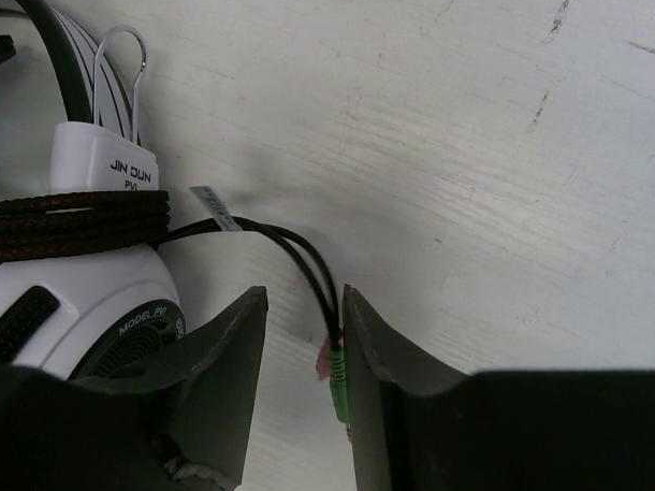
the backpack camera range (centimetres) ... No backpack in view.
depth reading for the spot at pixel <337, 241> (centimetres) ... 18
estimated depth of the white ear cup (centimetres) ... 12
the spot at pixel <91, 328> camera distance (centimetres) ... 12
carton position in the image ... No carton in view.
